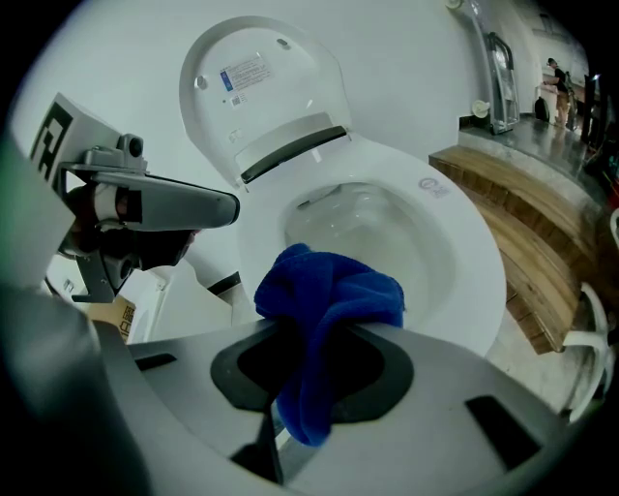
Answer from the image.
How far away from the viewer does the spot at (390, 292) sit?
9.9 cm
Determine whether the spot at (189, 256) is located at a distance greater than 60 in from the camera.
No
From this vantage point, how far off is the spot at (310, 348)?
8.9 cm
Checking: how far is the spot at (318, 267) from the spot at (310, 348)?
5.8 cm
